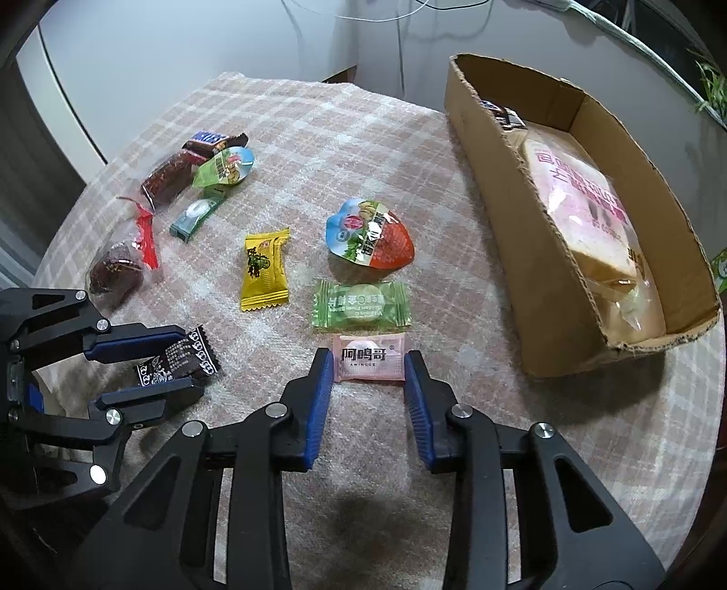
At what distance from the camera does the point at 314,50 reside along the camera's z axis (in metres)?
0.42

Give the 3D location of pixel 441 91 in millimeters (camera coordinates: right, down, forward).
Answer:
(175, -447, 511)

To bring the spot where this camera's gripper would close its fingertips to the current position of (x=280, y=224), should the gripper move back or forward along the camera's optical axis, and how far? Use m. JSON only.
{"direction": "forward", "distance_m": 0.030}

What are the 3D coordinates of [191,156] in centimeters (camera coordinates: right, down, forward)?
(-13.6, -10.2, 17.1)

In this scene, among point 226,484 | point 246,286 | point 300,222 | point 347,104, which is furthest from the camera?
point 347,104

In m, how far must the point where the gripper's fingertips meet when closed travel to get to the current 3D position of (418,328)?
0.03

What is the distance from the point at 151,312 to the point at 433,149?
22.3cm

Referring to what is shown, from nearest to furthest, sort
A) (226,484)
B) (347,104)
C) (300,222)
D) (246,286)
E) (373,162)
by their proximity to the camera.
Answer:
(226,484), (246,286), (300,222), (373,162), (347,104)

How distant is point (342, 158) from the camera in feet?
0.60

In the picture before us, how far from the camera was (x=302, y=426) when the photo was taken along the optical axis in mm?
74

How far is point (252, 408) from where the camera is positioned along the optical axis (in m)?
0.11

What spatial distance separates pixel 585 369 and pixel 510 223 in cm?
7.6

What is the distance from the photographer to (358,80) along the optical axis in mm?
597

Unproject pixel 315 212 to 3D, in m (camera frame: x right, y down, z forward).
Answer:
(-0.030, -0.044, 0.163)

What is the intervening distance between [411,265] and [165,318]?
0.472ft

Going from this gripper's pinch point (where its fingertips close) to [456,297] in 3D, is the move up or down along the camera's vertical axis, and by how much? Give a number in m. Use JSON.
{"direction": "up", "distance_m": 0.031}

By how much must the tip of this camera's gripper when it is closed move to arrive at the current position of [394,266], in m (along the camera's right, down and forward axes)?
(0.013, -0.047, 0.011)

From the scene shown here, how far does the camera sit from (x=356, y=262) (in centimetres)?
12.8

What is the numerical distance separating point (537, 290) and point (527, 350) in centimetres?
3.2

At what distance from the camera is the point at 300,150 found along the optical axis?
0.19m

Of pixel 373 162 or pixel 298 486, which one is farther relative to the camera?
pixel 373 162

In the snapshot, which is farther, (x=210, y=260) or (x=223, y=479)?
(x=210, y=260)

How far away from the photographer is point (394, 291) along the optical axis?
13.7 cm

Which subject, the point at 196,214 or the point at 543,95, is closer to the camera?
the point at 196,214

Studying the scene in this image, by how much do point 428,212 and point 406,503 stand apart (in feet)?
0.51

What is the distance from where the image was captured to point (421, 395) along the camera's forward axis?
0.09m
